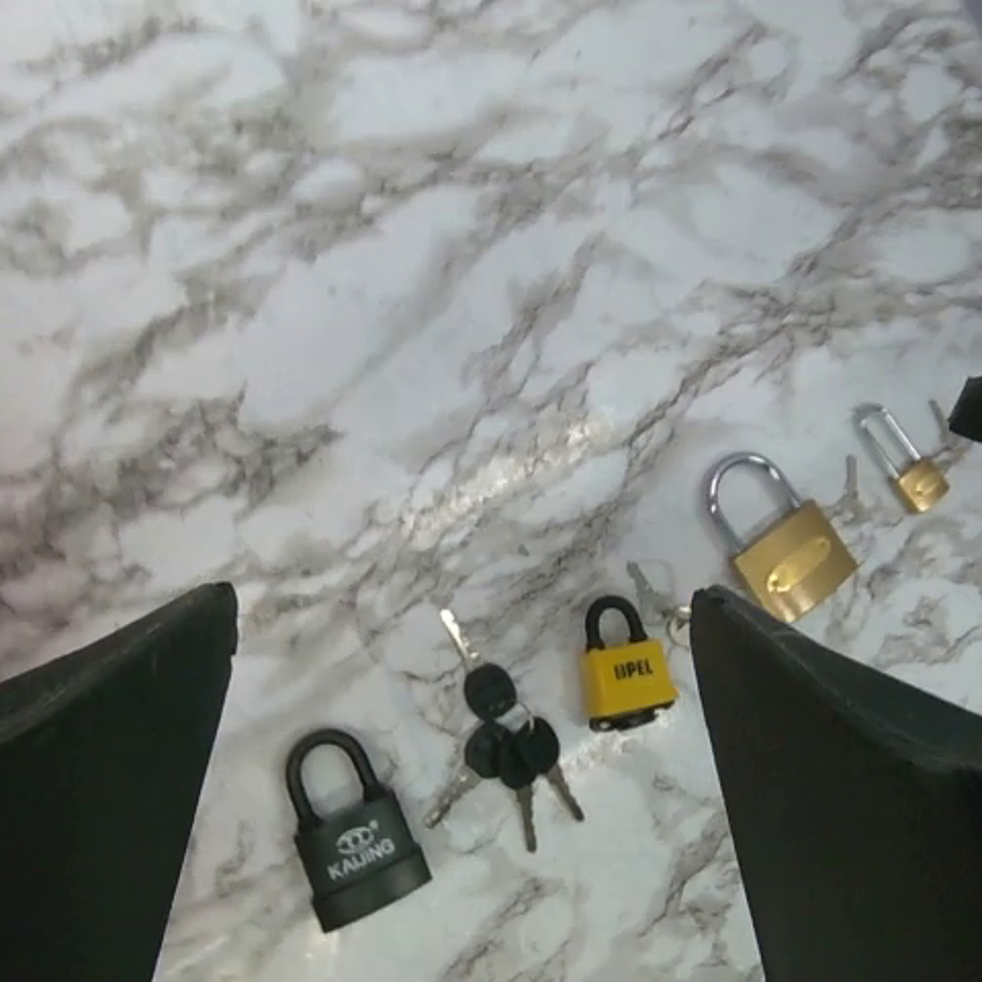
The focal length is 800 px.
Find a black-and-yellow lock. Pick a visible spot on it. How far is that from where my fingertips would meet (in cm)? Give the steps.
Where the fingertips would meet: pixel (462, 602), depth ≈ 14.9 cm
Black-and-yellow lock: pixel (629, 686), depth ≈ 42.0 cm
Forward = object depth - fingertip depth = 42.0 - 14.9 = 27.1 cm
Right of the fingertips ≈ 7.6 cm
Down from the fingertips ≈ 7.8 cm
Distance = sqrt(forward^2 + right^2 + down^2) = sqrt(27.1^2 + 7.6^2 + 7.8^2) = 29.2 cm
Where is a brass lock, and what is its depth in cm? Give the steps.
Location: (792, 567)
Edges: (724, 458), (819, 601)
Size in the image = sqrt((819 - 724)^2 + (601 - 458)^2) = 172 px
True size ≈ 10.0 cm
Distance = focal length * true size / size in the image = 800 * 10.0 / 172 = 46.5 cm
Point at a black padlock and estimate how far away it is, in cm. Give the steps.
Location: (361, 858)
Edges: (301, 739), (380, 908)
Size in the image = sqrt((380 - 301)^2 + (908 - 739)^2) = 187 px
True size ≈ 8.8 cm
Distance = focal length * true size / size in the image = 800 * 8.8 / 187 = 37.6 cm
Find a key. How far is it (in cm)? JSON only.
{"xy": [479, 766], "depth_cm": 41.9}
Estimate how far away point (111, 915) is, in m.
0.10
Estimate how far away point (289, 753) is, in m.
0.40
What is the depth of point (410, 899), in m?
0.41
